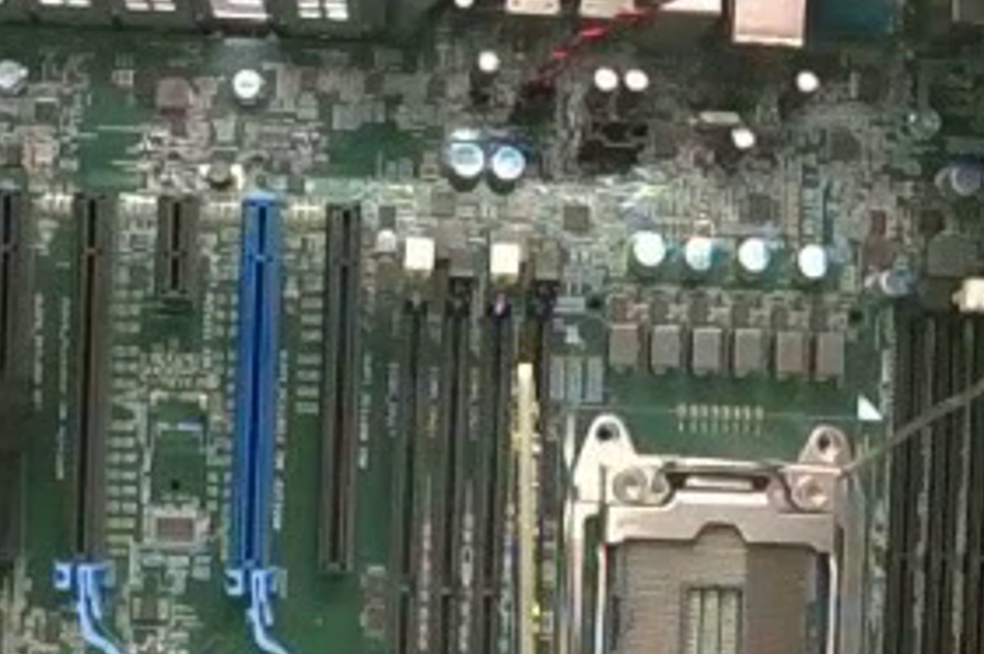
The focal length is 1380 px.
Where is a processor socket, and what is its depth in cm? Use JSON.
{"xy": [709, 617], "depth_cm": 34.9}
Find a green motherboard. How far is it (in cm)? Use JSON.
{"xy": [337, 634], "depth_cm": 34.7}
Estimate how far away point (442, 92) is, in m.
0.345
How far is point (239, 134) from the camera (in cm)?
34.4
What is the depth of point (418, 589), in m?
0.346
